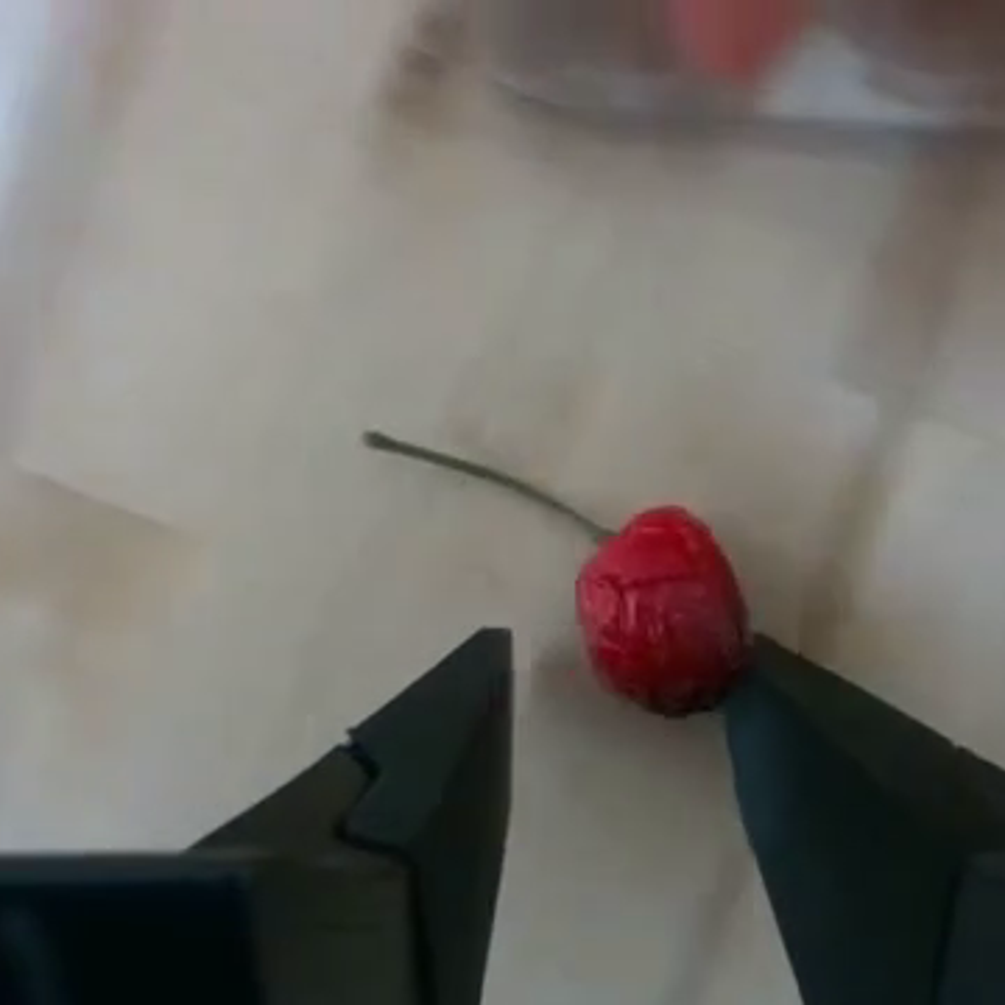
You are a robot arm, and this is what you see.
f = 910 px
Could you estimate how far the red berry located at 657,607 is from the camera?
~9.3 cm
What's the grasp width for the red berry located at 657,607?
~1.7 cm
